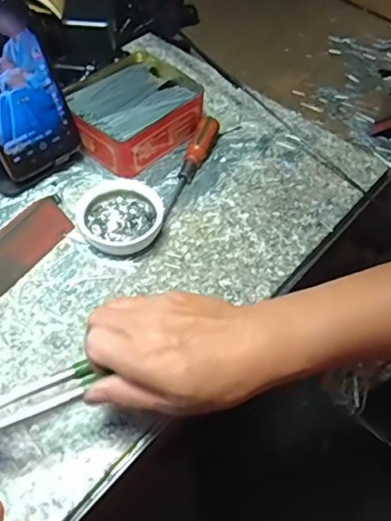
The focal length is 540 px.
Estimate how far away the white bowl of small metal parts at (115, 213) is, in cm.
47.7
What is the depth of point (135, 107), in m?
0.53
